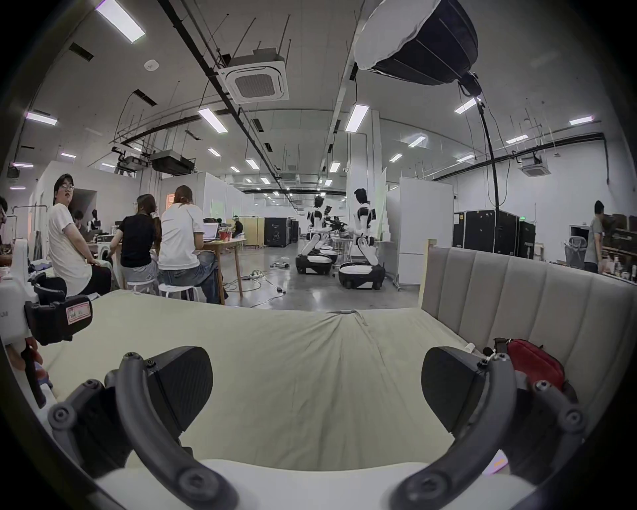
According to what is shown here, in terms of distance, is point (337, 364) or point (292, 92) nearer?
point (337, 364)

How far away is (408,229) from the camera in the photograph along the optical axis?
2693 millimetres

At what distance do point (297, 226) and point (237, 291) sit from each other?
18.258 ft

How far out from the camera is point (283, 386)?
40.5cm

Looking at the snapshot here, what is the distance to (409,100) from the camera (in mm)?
3866

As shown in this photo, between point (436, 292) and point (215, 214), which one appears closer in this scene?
point (436, 292)

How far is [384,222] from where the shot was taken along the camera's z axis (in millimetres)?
3359

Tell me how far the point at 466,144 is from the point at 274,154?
8230 millimetres

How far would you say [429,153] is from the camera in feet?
19.89

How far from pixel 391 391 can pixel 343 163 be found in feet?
24.21

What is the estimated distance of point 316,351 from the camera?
1.896 ft

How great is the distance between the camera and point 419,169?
672.1cm

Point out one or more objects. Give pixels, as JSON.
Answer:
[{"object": "red bag", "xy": [534, 366]}]

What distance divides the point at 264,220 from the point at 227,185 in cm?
218.1

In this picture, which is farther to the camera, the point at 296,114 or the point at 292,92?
the point at 296,114

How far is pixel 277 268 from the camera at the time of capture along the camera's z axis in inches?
159.70

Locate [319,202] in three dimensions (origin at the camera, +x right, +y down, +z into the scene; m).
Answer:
(0.026, -1.053, 3.651)

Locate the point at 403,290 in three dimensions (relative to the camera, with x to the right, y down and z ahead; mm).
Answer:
(1340, 548, 2745)
